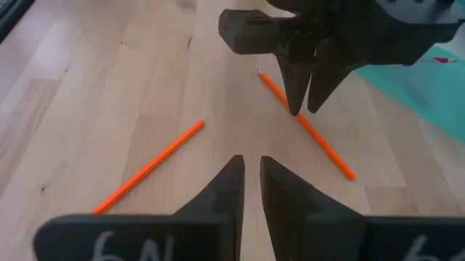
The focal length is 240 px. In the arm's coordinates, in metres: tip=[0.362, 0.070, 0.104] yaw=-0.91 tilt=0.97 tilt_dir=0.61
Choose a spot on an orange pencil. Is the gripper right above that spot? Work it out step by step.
Orange pencil: pixel (129, 184)
Going straight down, the gripper lands at: (235, 227)
Error right in the image ≈ -0.095 m
Error up in the image ≈ 0.033 m
Image right, in the arm's axes = (cos(yaw), sin(yaw)) = (cos(-0.91), sin(-0.91)) = (0.614, -0.790)
Image up, in the arm's axes = (-sin(yaw), cos(yaw)) = (0.790, 0.614)
Move = error right × image right + error up × image up = -0.095 × (0.614, -0.790) + 0.033 × (0.790, 0.614) = (-0.032, 0.095) m
Target = tip + move = (0.362, 0.070) + (-0.032, 0.095) = (0.330, 0.165) m
Length of the move = √((-0.032)² + 0.095²) = 0.100 m
Lined up (within 0.02 m)? 0.100 ≥ 0.02, so no
